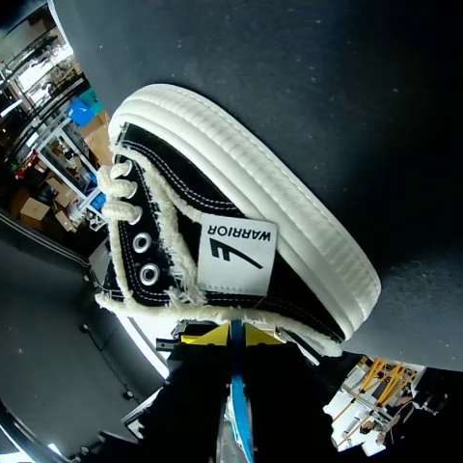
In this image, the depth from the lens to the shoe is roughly 97 mm.
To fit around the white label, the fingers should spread 35 mm.
